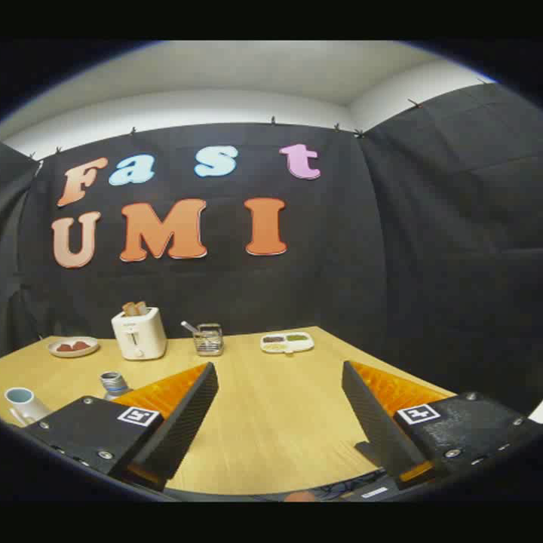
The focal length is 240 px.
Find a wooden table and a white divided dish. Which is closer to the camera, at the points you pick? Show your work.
Wooden table: at (266, 422), depth ≈ 33.9 cm
White divided dish: at (288, 342), depth ≈ 72.8 cm
Compare the depths: 33.9 < 72.8
Closer to the camera: wooden table
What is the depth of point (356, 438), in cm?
26.8
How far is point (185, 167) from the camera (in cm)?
89.0
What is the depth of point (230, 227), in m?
0.918
